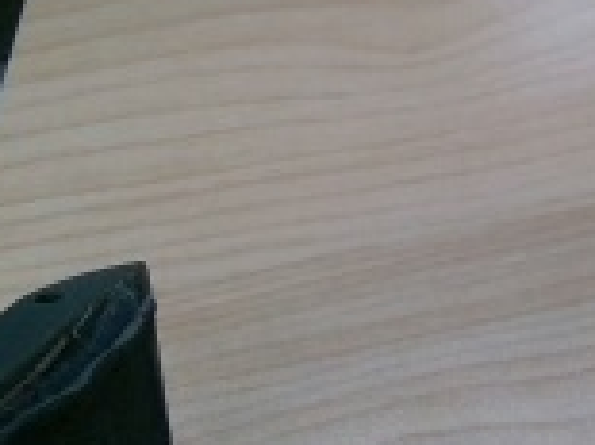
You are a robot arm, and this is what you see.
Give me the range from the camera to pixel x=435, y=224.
16 cm

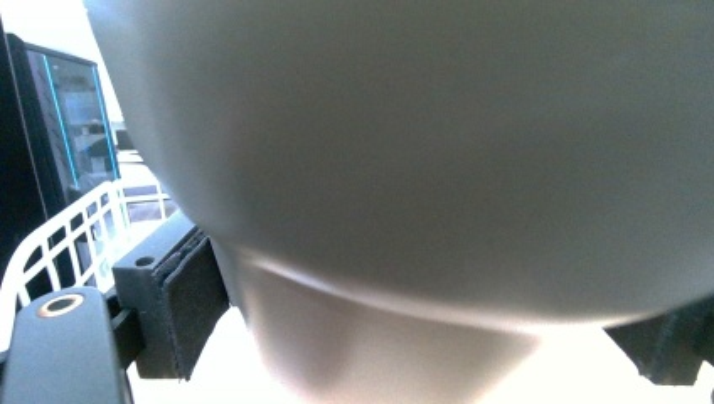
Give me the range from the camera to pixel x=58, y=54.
120 cm

